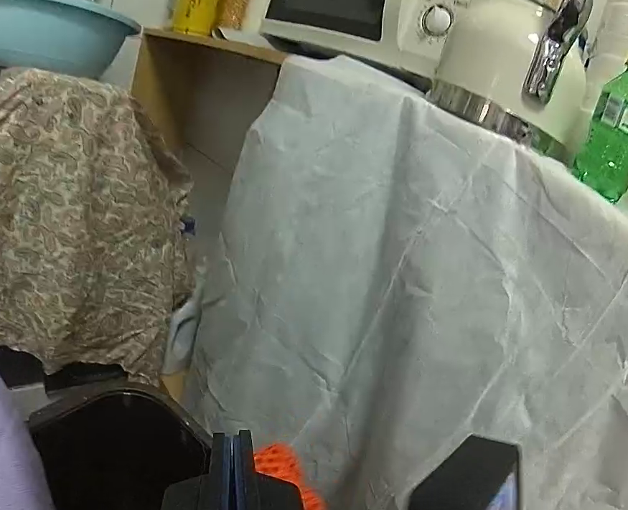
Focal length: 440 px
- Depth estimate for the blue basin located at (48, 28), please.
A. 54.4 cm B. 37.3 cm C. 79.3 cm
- A
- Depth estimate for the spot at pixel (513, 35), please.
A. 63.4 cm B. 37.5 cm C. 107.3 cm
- B
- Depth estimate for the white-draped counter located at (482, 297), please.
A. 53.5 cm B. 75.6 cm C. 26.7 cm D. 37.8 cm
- D
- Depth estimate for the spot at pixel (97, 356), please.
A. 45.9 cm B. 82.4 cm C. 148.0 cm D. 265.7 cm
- B
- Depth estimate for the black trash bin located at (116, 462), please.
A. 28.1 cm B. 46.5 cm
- B
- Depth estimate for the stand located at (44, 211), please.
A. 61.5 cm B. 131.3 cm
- A
